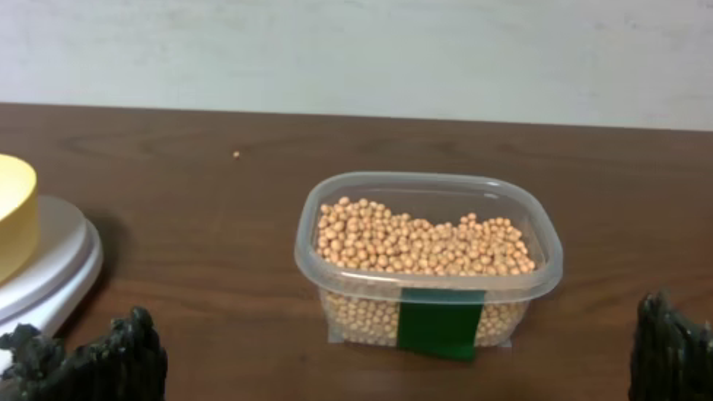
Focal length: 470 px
Prompt: Of the spot at pixel [556, 293] and the spot at pixel [72, 117], which is a longer way from the camera?
A) the spot at pixel [556, 293] B) the spot at pixel [72, 117]
Response: B

Prompt: The spot at pixel [72, 117] and the spot at pixel [9, 269]: distance?
A) 36.9 centimetres B) 9.5 centimetres C) 4.8 centimetres D) 18.7 centimetres
Response: A

Prompt: Find the real distance, not the image one, between the spot at pixel [583, 395] and the spot at pixel [381, 368].
A) 24.7 centimetres B) 5.8 centimetres C) 2.8 centimetres D) 11.9 centimetres
Response: D

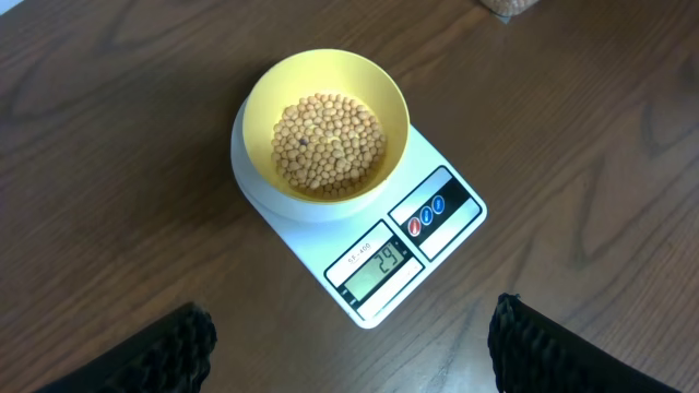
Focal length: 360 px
Prompt: The spot at pixel [449, 273] and the spot at pixel [493, 194]: distance?
A) 8.5 centimetres B) 29.4 centimetres C) 15.8 centimetres D) 54.5 centimetres
Response: A

Prompt: Find the real distance, not the image one, between the spot at pixel [51, 209] and the spot at pixel [649, 346].
A) 54.2 centimetres B) 14.6 centimetres C) 28.1 centimetres
Response: A

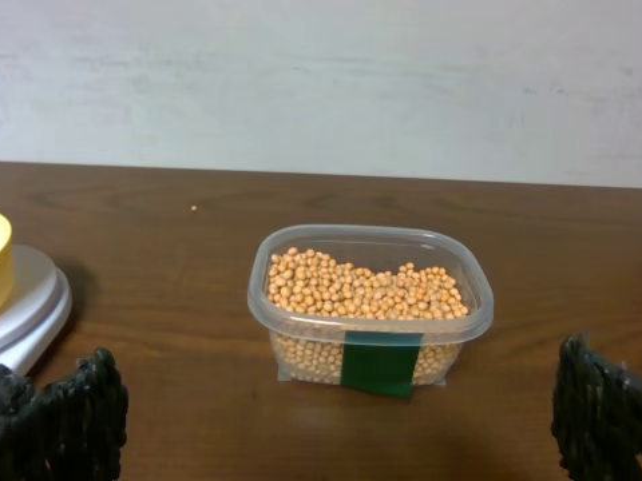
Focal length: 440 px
Prompt: The spot at pixel [181, 269] and the spot at pixel [373, 366]: distance?
A) 80.2 centimetres B) 42.0 centimetres C) 22.0 centimetres
Response: C

Prompt: Find the real distance, not the image one, between the spot at pixel [58, 86] and the spot at pixel [46, 221].
A) 19.5 centimetres B) 38.7 centimetres
Response: A

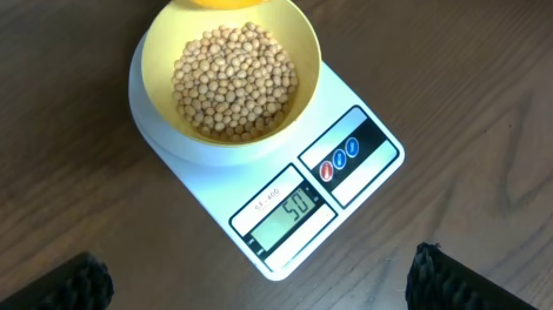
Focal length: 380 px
Prompt: The spot at pixel [270, 260] and the spot at pixel [460, 175]: distance?
A) 29.7 centimetres B) 17.8 centimetres
Response: B

Prompt: Find the real distance, not the image one, between the spot at pixel [522, 191] and the spot at pixel [333, 31].
A) 30.4 centimetres B) 21.5 centimetres
Response: B

